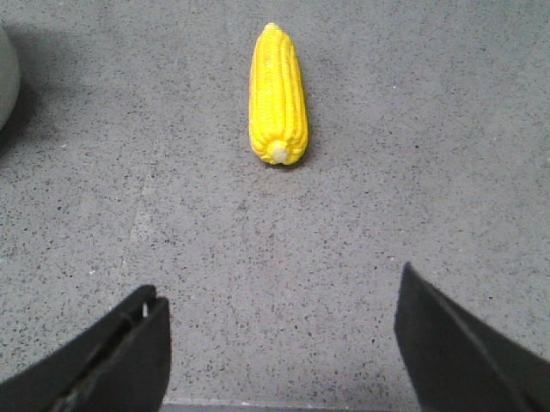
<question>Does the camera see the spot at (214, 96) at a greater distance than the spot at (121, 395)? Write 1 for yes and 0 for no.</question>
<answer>1</answer>
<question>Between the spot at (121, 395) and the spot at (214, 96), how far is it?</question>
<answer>Around 364mm</answer>
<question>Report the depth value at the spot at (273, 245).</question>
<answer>Around 324mm</answer>
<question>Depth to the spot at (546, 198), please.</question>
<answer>Around 351mm</answer>
